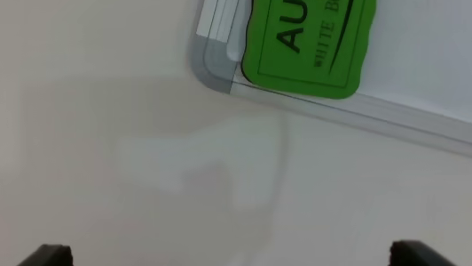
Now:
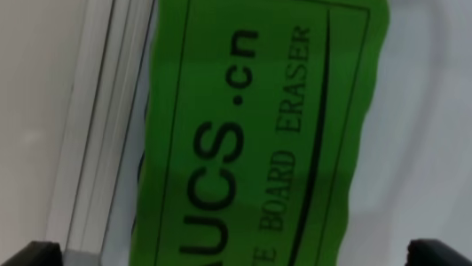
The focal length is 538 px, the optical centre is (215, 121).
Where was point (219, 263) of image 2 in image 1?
[301, 29]
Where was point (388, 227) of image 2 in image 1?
[401, 42]
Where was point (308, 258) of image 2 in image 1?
[352, 29]
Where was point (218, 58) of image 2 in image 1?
out of view
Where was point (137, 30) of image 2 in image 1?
out of view
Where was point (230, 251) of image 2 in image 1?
[308, 21]
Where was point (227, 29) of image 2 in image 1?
out of view
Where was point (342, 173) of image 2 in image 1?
out of view
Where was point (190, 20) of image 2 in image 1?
out of view
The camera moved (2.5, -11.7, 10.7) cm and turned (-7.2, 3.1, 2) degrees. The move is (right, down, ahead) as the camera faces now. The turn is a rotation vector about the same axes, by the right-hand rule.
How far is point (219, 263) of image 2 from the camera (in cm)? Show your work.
Match in image 1: (301, 29)
Lens distortion: small
Corrected for the turn = (301, 29) rotated by (7.2, -3.1, -2) degrees = (269, -44)
Parallax in y = -44 - 263 = -307 px
Pixels from centre = -44 - 121 = -165 px
Depth = (focal length * move down - pixels from centre * move ahead) / parallax = (538 * (-11.7) - (-165) * 10.7) / (-307) = (-6294.6 - (-1765.5)) / (-307) = -4529.1 / (-307) = 14.8 cm
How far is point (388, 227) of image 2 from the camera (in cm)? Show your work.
Match in image 1: (401, 42)
Lens distortion: small
Corrected for the turn = (401, 42) rotated by (7.2, -3.1, -2) degrees = (369, -33)
Parallax in y = -33 - 227 = -260 px
Pixels from centre = -33 - 121 = -154 px
Depth = (focal length * move down - pixels from centre * move ahead) / parallax = (538 * (-11.7) - (-154) * 10.7) / (-260) = (-6294.6 - (-1647.8)) / (-260) = -4646.8 / (-260) = 17.9 cm
